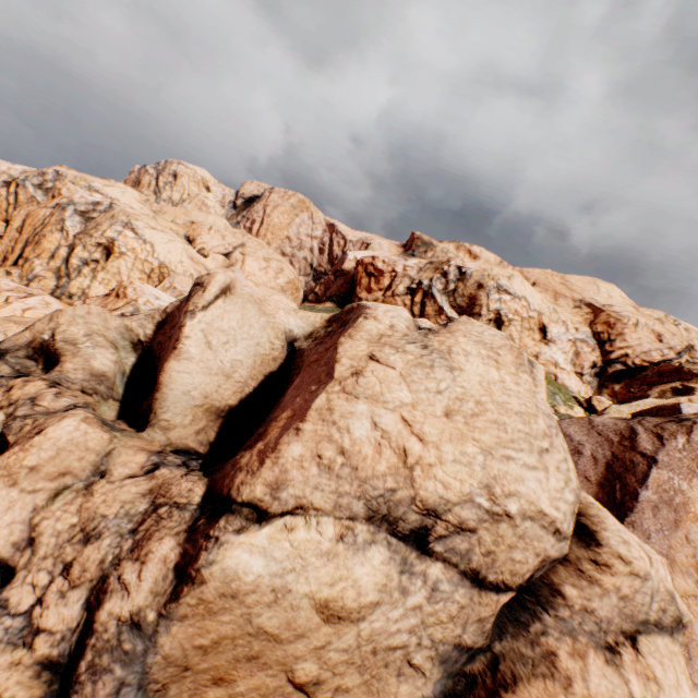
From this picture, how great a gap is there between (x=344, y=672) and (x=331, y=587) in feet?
2.43

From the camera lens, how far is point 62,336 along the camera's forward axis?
5.73 m

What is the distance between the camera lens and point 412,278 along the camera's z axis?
2387 inches

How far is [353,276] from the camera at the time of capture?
70750mm

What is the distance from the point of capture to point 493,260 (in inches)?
3063

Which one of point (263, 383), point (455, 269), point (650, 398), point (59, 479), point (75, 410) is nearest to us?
point (59, 479)

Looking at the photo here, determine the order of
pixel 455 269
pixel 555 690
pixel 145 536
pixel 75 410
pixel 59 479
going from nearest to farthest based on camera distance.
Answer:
pixel 555 690, pixel 145 536, pixel 59 479, pixel 75 410, pixel 455 269

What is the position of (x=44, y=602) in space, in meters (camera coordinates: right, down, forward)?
(-2.51, 2.09, 2.88)

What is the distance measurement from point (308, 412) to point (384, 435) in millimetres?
751

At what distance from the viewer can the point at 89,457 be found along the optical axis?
361 centimetres

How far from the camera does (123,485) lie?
11.6ft

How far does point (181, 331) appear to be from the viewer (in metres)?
4.94

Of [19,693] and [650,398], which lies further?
[650,398]

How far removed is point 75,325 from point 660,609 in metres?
8.15

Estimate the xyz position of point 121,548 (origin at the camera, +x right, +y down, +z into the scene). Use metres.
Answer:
(-1.96, 1.72, 3.02)

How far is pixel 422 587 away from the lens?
2662mm

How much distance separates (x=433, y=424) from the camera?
303 cm

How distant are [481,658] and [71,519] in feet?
12.3

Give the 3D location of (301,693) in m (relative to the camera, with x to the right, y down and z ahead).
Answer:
(-0.36, 2.62, 2.66)

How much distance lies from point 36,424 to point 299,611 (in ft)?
11.6

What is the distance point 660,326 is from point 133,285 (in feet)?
245

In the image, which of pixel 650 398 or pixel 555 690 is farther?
pixel 650 398

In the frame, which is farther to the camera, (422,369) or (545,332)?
(545,332)
